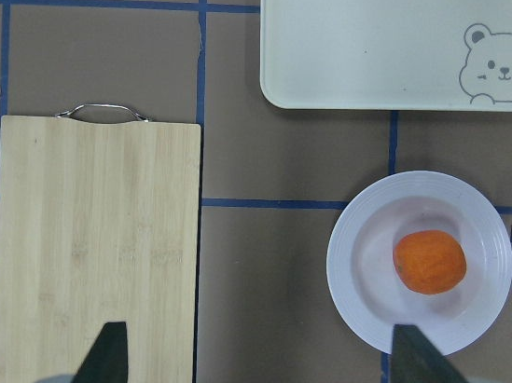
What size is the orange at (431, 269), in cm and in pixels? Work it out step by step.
Physical size ≈ 7.0 cm
Edges: (422, 231), (437, 293)
Size in the image = √((437 - 422)² + (293 - 231)²) = 64 px
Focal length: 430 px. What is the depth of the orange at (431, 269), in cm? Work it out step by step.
Depth = focal length × physical size / size in the image = 430 × 7.0 / 64 = 47.0 cm
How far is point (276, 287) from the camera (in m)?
0.54
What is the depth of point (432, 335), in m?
0.52
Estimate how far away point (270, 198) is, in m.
0.54
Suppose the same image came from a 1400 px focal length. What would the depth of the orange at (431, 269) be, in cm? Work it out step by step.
Depth = focal length × physical size / size in the image = 1400 × 7.0 / 64 = 153.1 cm
